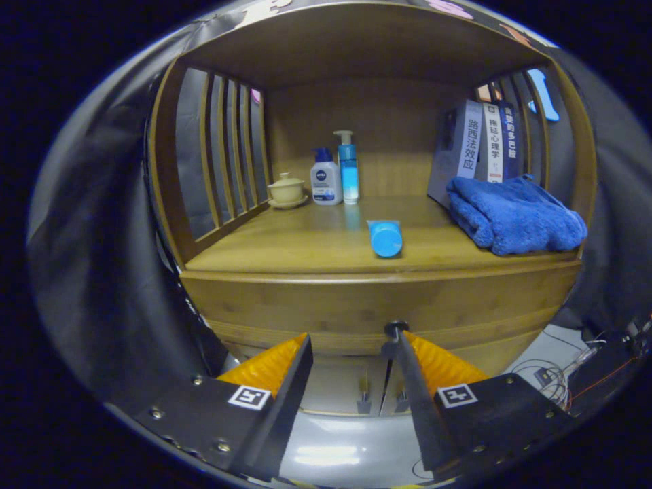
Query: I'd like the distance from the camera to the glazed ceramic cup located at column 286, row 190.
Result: Around 45.2 cm.
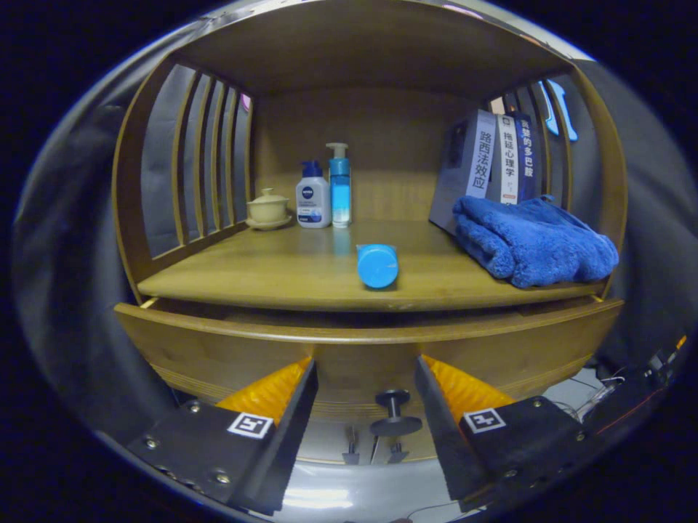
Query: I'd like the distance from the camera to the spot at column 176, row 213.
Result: Around 25.4 cm.
